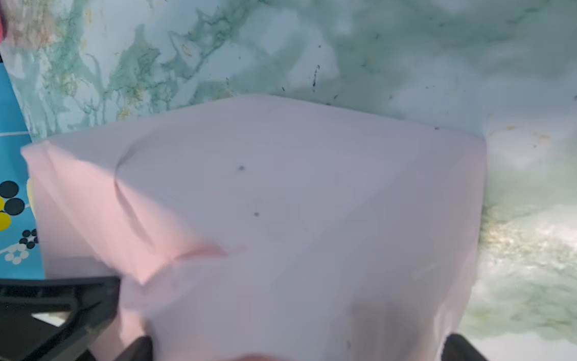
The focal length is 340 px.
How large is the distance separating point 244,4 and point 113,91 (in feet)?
0.646

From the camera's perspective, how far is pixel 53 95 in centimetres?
43.1

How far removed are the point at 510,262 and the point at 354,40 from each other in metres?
0.127

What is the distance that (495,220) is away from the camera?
0.538ft

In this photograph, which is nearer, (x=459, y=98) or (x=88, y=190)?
(x=88, y=190)

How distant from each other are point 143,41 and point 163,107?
54 mm

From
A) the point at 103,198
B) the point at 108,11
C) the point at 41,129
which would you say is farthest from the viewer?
the point at 41,129

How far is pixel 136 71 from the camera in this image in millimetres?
307

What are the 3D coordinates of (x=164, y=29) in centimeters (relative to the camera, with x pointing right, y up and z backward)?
(-9.8, 11.2, -26.5)

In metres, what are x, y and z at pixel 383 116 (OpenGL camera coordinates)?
(0.051, 0.032, -0.180)

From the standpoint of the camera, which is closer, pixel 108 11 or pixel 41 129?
pixel 108 11

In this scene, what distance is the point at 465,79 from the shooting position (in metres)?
0.154

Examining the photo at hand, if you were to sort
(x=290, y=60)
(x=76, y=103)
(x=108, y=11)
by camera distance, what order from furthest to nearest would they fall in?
(x=76, y=103)
(x=108, y=11)
(x=290, y=60)

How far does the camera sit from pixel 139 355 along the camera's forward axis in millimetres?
89

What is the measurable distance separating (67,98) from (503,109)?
1.483ft

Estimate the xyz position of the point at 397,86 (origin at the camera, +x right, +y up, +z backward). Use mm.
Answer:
(56, 45, -172)

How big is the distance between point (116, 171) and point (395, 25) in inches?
5.44

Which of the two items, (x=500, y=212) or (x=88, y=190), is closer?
(x=88, y=190)

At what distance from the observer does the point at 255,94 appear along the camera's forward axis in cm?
22.4

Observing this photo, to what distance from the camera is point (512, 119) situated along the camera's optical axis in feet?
0.485

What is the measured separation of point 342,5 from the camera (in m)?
0.176

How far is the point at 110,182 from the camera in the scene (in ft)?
0.372

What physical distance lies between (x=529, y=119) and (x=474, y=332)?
108mm
